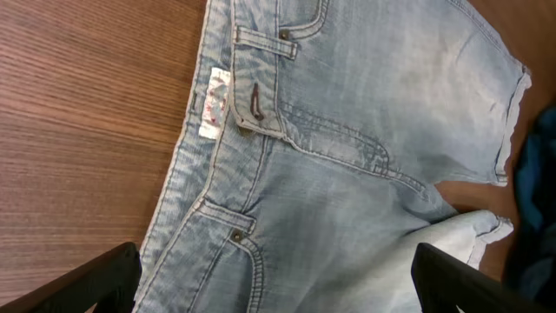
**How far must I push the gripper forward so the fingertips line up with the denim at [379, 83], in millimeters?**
231 millimeters.

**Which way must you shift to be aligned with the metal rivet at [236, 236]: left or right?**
The answer is left.

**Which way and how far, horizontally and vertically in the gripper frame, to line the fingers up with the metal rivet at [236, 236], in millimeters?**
The gripper should go 34 millimeters left and 91 millimeters down.

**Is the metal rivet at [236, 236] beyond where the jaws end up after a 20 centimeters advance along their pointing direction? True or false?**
False.

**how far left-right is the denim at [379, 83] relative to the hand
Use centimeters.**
Should be 10.7 centimeters right.

